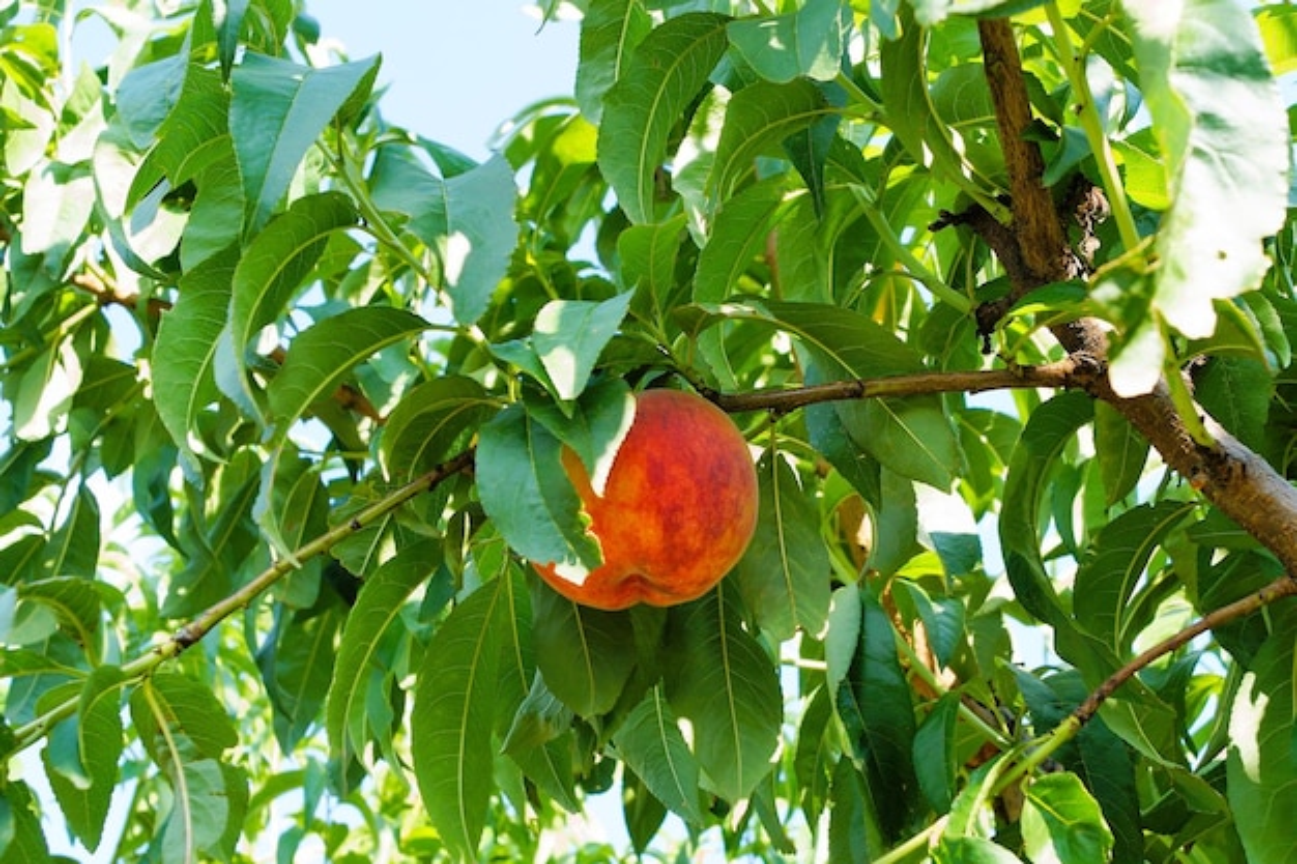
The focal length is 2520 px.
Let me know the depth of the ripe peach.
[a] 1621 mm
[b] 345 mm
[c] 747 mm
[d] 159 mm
c
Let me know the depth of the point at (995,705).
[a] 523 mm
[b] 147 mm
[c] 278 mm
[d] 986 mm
d
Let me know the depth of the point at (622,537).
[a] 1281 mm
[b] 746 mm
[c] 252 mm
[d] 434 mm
b
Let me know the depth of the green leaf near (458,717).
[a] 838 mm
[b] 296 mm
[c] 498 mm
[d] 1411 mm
a
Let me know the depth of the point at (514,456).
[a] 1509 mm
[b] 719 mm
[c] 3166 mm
b
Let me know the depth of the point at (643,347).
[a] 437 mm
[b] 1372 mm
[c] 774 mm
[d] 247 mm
c
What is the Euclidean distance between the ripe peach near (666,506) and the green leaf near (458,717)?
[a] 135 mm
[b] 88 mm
a
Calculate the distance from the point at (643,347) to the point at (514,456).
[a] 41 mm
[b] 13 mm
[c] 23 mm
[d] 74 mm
d
